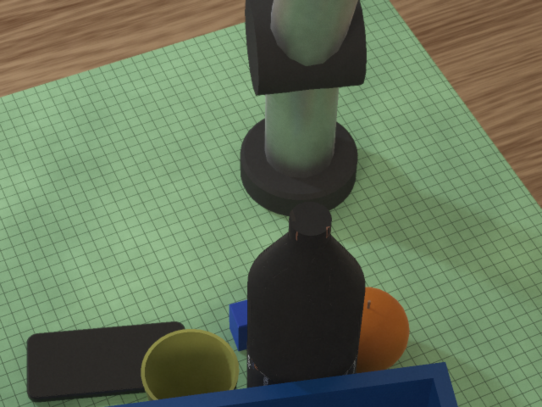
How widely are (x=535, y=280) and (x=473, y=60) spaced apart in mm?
1257

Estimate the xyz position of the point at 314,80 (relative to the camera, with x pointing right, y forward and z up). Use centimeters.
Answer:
(3.9, 121.7, 10.9)

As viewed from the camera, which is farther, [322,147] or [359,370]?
[322,147]

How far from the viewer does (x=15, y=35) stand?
99.86 inches

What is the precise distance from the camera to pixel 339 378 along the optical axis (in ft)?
3.408

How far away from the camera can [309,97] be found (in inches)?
49.09

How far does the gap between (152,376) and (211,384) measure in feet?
0.212

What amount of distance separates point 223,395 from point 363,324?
0.203 metres

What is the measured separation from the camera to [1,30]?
100.17 inches

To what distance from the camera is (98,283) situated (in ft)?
4.256

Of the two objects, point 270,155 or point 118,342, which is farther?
point 270,155

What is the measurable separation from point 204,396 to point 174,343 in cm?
12.8

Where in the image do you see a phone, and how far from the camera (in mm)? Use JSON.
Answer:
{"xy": [90, 360], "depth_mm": 1234}

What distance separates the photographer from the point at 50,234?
1.333 m

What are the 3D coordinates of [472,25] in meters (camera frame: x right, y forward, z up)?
(0.378, 2.570, 0.333)

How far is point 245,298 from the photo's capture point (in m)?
1.289

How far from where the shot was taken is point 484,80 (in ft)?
8.141

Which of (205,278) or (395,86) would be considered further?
(395,86)
